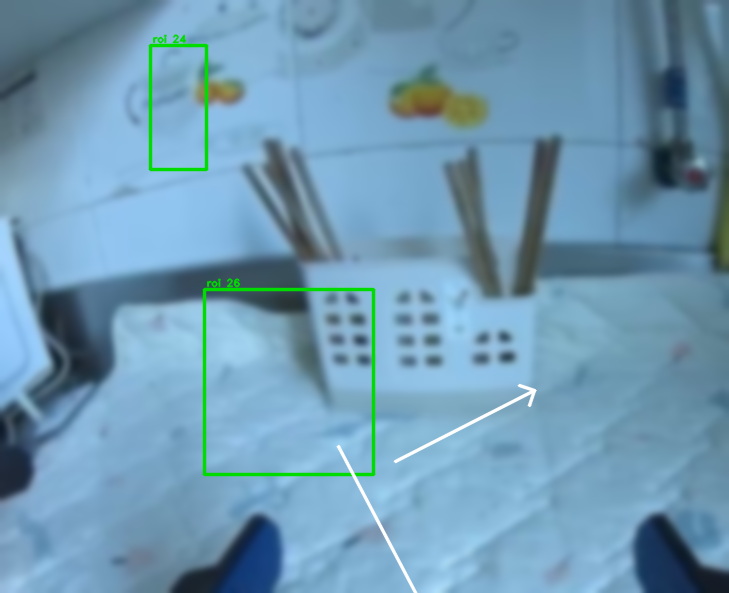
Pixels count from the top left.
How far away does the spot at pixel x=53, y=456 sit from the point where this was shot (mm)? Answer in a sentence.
Measured from the camera, the spot at pixel x=53, y=456 is 449 mm away.
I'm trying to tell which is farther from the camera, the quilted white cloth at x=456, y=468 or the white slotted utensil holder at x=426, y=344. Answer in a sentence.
Of the two, the quilted white cloth at x=456, y=468 and the white slotted utensil holder at x=426, y=344, the farther is the white slotted utensil holder.
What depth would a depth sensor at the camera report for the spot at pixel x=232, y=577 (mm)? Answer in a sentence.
Measured from the camera, the spot at pixel x=232, y=577 is 86 mm away.
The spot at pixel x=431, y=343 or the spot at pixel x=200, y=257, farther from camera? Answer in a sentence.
Checking the spot at pixel x=431, y=343 against the spot at pixel x=200, y=257, the farther from the camera turns out to be the spot at pixel x=200, y=257.
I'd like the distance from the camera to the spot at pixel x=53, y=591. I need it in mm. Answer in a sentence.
Looking through the camera, the spot at pixel x=53, y=591 is about 276 mm away.
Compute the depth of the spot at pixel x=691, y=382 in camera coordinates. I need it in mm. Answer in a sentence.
The spot at pixel x=691, y=382 sits 411 mm from the camera.
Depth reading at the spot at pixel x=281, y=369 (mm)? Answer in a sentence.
The spot at pixel x=281, y=369 is at a depth of 552 mm.
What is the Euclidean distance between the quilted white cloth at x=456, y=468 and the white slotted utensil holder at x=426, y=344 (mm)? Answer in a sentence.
Going straight from the quilted white cloth at x=456, y=468 to the white slotted utensil holder at x=426, y=344 covers 107 mm.
